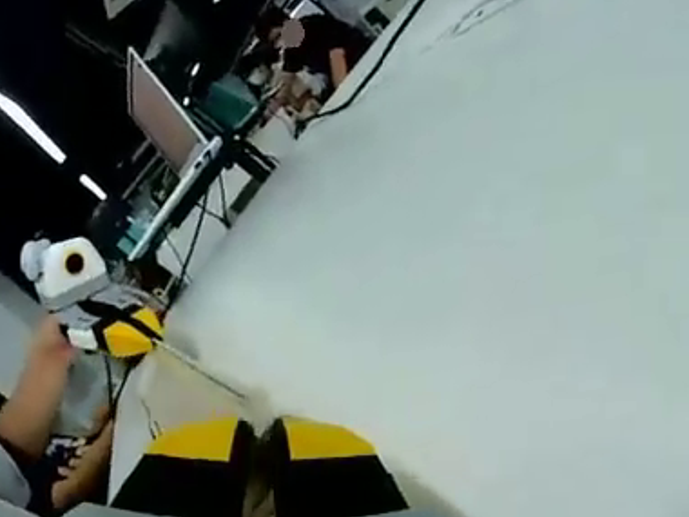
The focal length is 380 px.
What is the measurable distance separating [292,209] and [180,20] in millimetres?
1703

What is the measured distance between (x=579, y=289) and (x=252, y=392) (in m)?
0.177

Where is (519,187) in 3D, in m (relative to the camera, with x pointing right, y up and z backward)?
(0.075, 0.028, -0.148)

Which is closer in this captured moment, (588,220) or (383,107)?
(588,220)

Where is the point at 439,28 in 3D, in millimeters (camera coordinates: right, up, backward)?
(144, 302, -438)

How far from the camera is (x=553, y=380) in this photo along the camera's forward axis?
0.088 m

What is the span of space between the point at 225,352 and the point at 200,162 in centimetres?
42.5

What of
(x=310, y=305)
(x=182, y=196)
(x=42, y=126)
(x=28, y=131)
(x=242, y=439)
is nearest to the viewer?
(x=242, y=439)

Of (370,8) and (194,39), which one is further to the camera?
(370,8)

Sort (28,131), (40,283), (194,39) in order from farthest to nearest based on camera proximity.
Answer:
1. (28,131)
2. (194,39)
3. (40,283)

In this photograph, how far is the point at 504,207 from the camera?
0.147 m

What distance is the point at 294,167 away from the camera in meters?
0.575

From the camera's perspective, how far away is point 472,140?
20.1cm

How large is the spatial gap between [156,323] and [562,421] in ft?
1.061

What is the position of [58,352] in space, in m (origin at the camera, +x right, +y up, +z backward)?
(-0.317, -0.114, -0.337)

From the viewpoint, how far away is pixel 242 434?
92 mm

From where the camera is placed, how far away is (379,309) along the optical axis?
173 millimetres

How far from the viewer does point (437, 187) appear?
0.201m

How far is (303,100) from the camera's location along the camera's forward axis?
2.299m

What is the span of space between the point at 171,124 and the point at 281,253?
1.608ft

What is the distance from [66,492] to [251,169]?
2.895 feet

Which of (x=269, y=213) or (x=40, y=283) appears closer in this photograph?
(x=40, y=283)

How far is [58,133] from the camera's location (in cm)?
348.4
